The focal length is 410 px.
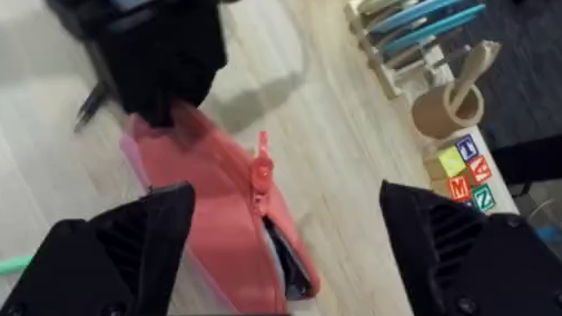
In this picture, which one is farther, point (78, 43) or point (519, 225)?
point (78, 43)

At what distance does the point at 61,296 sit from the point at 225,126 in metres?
0.319

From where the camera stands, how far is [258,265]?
330 mm

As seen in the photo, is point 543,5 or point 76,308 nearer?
point 76,308

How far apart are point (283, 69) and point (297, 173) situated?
11.7cm

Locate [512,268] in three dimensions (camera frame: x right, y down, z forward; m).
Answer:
(0.068, 0.032, 0.117)

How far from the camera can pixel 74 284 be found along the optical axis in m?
0.116

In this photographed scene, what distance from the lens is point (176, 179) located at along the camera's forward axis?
34.3 cm

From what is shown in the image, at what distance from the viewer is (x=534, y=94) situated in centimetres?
183.8

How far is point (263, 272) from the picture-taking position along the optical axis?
1.083 feet

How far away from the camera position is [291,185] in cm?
43.7

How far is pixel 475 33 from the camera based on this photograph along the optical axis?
1.772 metres

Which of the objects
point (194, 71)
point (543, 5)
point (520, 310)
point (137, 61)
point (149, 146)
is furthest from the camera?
point (543, 5)

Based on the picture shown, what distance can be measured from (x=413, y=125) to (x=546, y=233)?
1418mm

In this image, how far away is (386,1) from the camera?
0.427 metres

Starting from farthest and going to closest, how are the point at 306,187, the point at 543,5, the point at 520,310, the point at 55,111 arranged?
the point at 543,5
the point at 306,187
the point at 55,111
the point at 520,310

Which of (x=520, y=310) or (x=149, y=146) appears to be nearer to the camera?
(x=520, y=310)

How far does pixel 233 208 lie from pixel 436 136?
0.966ft

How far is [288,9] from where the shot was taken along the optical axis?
472 mm

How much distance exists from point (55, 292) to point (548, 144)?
1524 millimetres

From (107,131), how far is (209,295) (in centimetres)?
18.3

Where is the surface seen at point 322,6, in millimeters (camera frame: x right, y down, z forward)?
(49, -181, 489)

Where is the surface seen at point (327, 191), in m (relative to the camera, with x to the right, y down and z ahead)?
(0.052, 0.038, 0.450)
